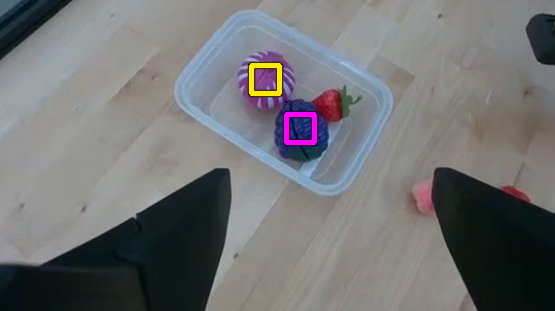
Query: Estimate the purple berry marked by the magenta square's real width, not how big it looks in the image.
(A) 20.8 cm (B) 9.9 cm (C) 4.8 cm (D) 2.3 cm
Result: (C) 4.8 cm
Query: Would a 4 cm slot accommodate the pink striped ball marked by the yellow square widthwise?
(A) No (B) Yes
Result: (A) No
